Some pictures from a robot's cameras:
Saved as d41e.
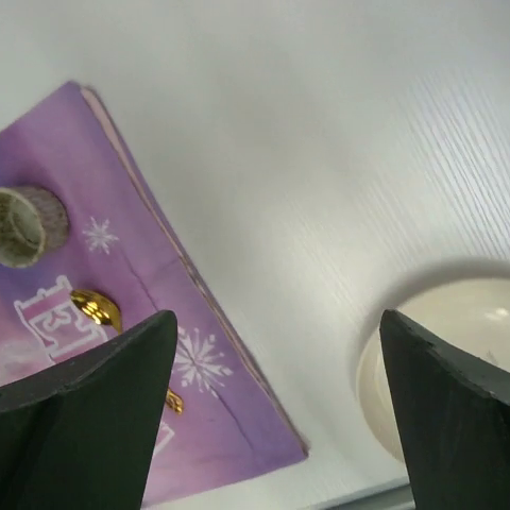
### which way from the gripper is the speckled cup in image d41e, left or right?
left

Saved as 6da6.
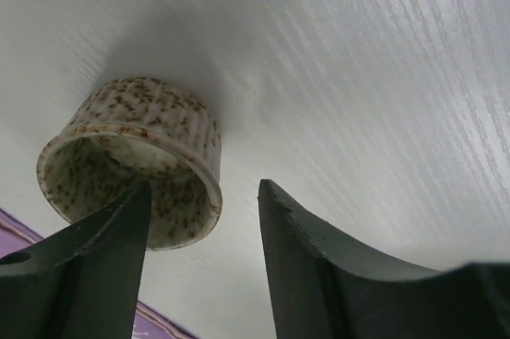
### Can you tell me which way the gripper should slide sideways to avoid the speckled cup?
right

